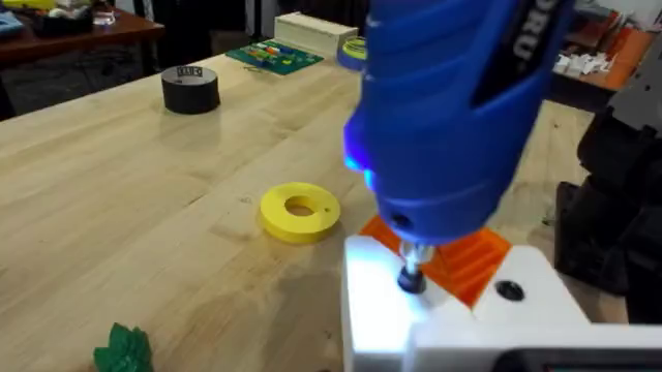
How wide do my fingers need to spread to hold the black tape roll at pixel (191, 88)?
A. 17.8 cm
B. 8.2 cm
B
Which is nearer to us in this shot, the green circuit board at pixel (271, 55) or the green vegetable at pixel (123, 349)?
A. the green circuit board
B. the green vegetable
B
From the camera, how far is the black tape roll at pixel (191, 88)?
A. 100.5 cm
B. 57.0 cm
B
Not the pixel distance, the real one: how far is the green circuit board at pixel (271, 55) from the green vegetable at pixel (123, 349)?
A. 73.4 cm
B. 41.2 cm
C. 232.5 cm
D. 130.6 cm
A
